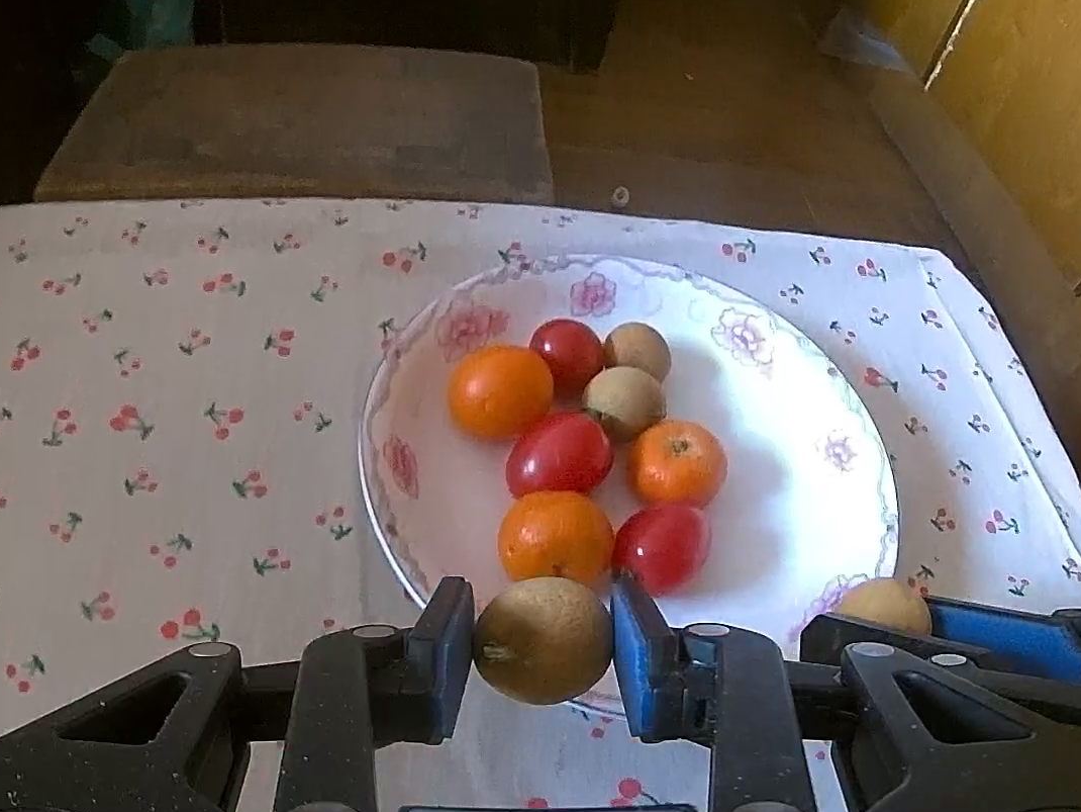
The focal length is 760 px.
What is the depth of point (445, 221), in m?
0.340
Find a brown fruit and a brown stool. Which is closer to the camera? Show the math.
Brown fruit: pixel (542, 641), depth ≈ 13.6 cm
Brown stool: pixel (309, 115), depth ≈ 38.0 cm
Compare the depths: 13.6 < 38.0
Answer: brown fruit
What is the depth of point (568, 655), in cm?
13.6
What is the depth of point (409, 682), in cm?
10.2
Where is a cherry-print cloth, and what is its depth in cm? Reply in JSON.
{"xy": [97, 449], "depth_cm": 24.3}
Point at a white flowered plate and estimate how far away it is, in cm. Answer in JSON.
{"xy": [804, 449], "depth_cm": 28.3}
